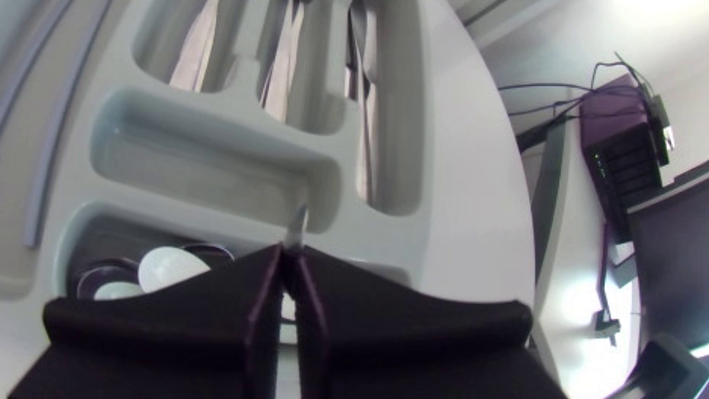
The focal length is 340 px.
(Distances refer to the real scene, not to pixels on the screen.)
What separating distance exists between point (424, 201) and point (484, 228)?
15.4 centimetres

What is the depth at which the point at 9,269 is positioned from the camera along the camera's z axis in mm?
100

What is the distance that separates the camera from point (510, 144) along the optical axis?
425mm

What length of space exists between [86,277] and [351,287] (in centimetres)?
12.6

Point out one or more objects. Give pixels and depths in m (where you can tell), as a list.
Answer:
- long strip (11, 100): 0.109 m
- thin metal utensil (300, 224)
- knife (363, 58): 0.268 m

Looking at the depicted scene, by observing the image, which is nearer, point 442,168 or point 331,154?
point 331,154

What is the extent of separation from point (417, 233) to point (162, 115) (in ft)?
0.52

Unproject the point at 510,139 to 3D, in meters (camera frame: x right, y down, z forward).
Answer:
(0.213, -0.074, 0.427)

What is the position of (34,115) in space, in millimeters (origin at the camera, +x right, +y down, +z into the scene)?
(-167, -40, 118)

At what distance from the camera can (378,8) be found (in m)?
0.29

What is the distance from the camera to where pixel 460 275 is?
0.30m

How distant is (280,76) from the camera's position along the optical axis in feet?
0.71

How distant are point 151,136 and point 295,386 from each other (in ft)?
0.54

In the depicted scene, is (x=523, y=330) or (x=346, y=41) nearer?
(x=523, y=330)

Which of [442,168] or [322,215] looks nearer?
[322,215]

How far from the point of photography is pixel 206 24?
187mm

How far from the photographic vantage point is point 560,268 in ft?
1.56

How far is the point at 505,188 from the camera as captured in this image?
0.39 metres
